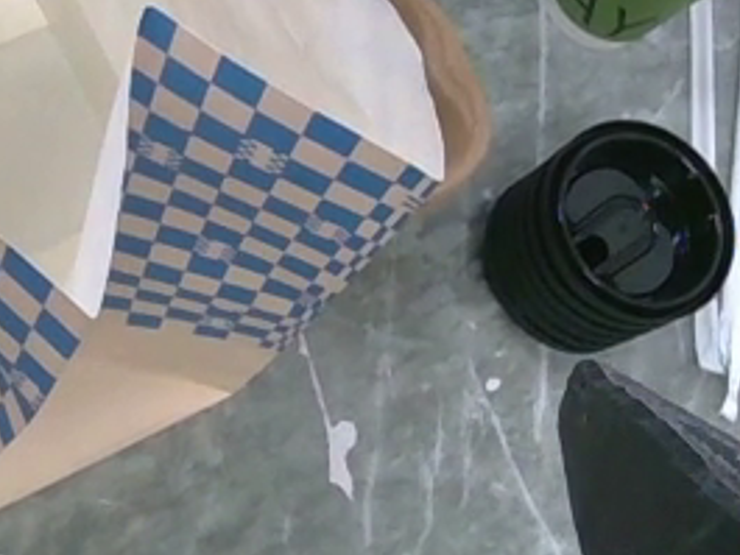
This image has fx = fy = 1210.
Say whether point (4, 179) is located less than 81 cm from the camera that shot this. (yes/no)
yes
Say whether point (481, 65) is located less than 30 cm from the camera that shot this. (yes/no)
no
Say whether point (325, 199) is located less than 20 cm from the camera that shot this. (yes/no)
no
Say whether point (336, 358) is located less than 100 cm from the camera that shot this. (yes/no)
yes
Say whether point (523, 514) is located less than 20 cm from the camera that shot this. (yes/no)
no
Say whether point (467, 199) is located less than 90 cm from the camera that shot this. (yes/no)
yes
